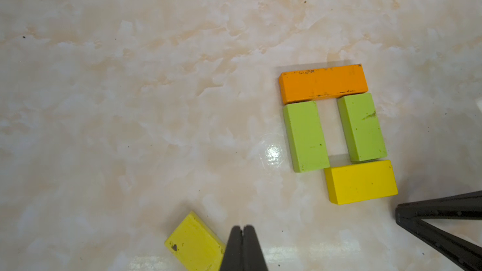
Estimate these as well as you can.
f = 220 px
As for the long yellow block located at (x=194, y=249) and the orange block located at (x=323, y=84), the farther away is the orange block.
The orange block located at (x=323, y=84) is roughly 0.030m across.
